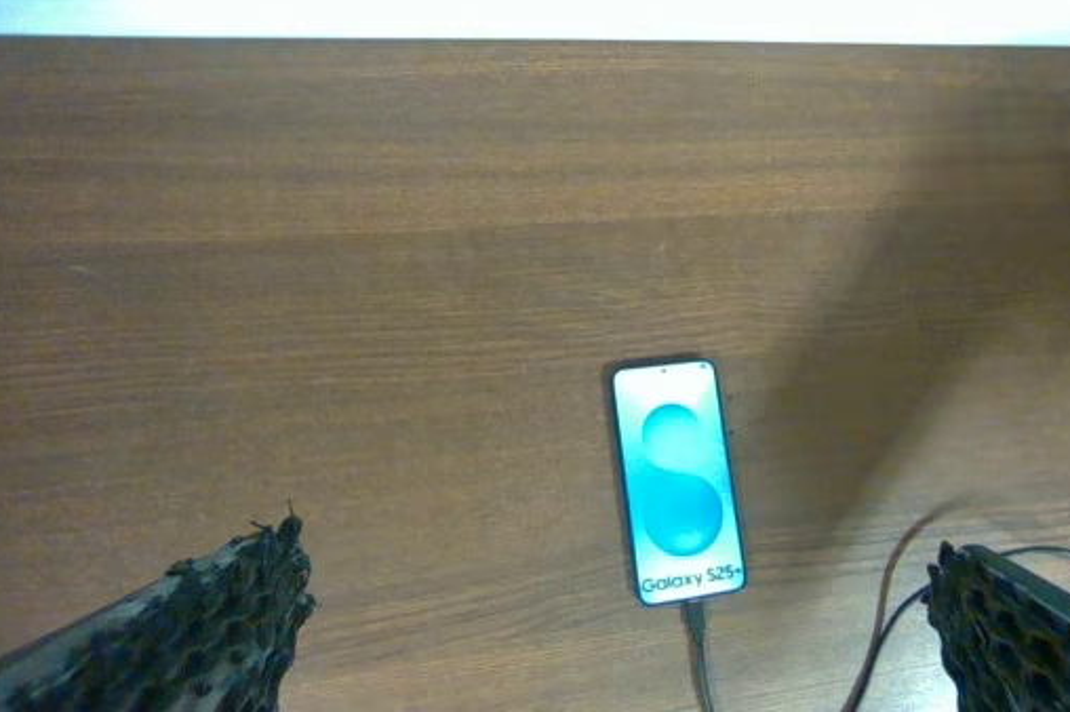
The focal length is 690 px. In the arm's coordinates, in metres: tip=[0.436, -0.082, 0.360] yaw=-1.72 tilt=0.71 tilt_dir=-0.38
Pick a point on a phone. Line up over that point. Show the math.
Phone: pixel (664, 392)
Where the gripper would land: (521, 512)
Error right in the picture ≈ 0.095 m
Error up in the picture ≈ 0.081 m
Picture right, in the arm's axes = (cos(yaw), sin(yaw)) = (cos(-1.72), sin(-1.72)) = (-0.149, -0.989)
Picture up, in the arm's axes = (-sin(yaw), cos(yaw)) = (0.989, -0.149)
Move = error right × picture right + error up × picture up = 0.095 × (-0.149, -0.989) + 0.081 × (0.989, -0.149) = (0.066, -0.106) m
Target = tip + move = (0.436, -0.082) + (0.066, -0.106) = (0.502, -0.188) m
Length of the move = √(0.066² + (-0.106)²) = 0.125 m
Lined up to begin with (within 0.02 m)? 0.125 ≥ 0.02, so no
